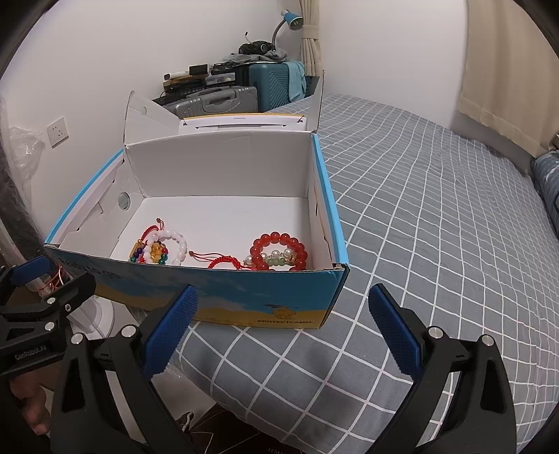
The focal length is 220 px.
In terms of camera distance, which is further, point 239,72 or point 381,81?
point 381,81

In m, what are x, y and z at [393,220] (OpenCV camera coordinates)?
(0.187, -0.013, 0.342)

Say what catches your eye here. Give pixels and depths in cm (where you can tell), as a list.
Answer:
- multicoloured bead bracelet (155, 253)
- bed (437, 226): 33.7 cm
- curtain (506, 69)
- red bead bracelet (280, 247)
- white bead bracelet (176, 244)

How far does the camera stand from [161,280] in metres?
0.146

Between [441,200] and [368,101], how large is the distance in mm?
892

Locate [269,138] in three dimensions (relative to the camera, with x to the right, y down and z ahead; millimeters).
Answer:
(-24, -131, 296)

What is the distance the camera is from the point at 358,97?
1.054 m

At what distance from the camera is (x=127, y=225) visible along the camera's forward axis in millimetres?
316

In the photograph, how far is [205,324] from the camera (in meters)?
0.210

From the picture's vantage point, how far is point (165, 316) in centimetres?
7.5

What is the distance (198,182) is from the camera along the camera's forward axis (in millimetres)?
350

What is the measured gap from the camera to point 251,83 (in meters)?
0.874

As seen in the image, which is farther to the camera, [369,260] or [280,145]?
[280,145]

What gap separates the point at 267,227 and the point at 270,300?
0.168m

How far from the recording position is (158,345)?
0.210 feet

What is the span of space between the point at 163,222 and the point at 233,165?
14.9 centimetres

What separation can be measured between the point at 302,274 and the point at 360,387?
5.70 inches

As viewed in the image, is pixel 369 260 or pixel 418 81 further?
pixel 418 81
